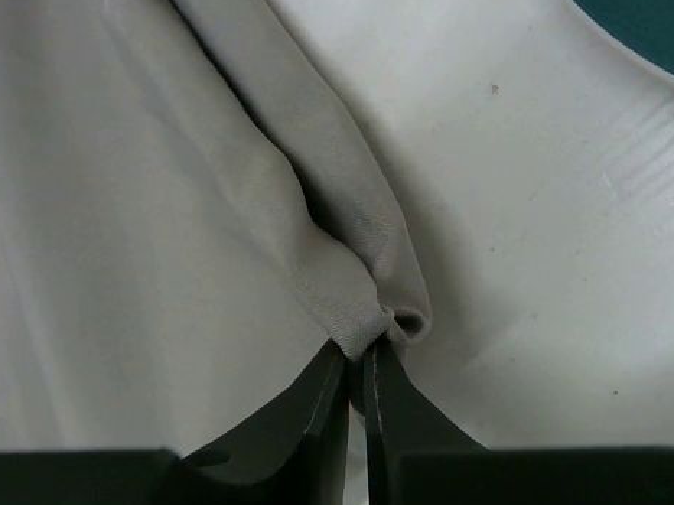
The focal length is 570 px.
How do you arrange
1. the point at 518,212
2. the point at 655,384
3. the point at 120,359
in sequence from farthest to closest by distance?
the point at 120,359 → the point at 518,212 → the point at 655,384

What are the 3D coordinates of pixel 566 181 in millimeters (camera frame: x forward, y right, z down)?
(146, 60, -19)

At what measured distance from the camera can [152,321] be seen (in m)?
0.284

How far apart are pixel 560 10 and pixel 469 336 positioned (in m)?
0.093

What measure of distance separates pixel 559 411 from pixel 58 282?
10.74 inches

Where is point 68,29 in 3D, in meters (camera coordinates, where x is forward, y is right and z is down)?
(0.290, -0.130, -0.108)

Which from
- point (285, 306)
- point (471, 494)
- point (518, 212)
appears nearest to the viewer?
point (471, 494)

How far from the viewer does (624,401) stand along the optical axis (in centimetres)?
13.8

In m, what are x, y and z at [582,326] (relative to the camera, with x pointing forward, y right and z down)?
(0.144, 0.064, 0.019)

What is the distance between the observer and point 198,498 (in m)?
0.037

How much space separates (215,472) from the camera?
0.217ft

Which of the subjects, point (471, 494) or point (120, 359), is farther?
point (120, 359)

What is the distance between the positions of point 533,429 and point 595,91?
92 mm

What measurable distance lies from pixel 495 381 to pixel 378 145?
8.4 centimetres

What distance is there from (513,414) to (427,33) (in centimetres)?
11.7

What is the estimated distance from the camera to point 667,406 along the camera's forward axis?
13.1 cm

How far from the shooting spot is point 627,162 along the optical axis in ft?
0.441

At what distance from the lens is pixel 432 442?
0.254 feet

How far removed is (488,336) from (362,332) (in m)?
0.043

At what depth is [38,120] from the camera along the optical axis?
0.316 meters

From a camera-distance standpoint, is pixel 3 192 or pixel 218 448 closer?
pixel 218 448

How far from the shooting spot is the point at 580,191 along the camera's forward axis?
143mm

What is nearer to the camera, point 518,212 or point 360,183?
point 518,212
